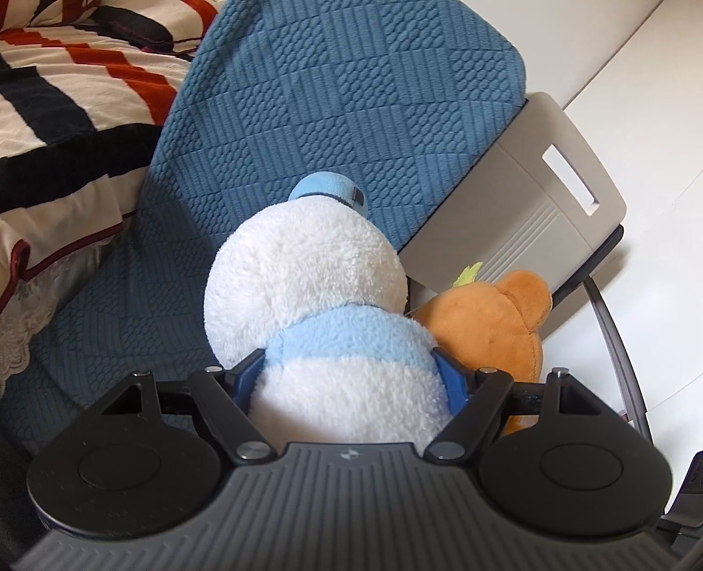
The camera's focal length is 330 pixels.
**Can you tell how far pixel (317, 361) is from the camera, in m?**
around 0.116 m

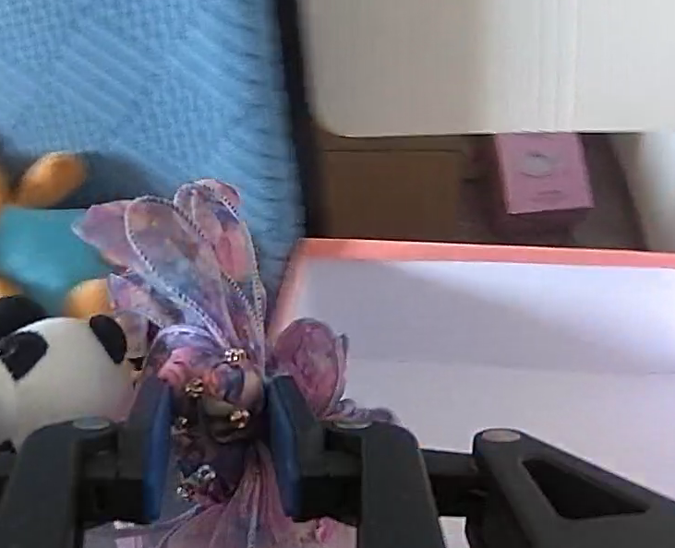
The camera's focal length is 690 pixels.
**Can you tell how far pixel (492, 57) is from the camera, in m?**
around 0.388 m

